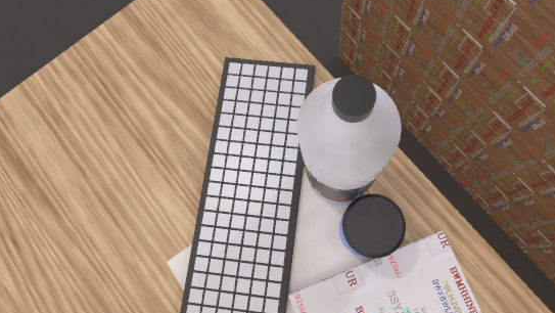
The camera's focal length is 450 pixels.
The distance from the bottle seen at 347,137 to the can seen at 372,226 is 16.7 centimeters.
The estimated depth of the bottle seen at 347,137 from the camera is 33.1 centimeters.
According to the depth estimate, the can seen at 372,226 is 46.5 centimeters from the camera.
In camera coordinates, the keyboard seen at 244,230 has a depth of 58.7 centimeters.
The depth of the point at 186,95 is 64.8 centimeters.
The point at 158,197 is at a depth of 62.2 centimeters.
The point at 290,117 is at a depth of 60.8 centimeters.
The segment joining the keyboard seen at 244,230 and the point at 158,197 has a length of 13.0 centimeters.
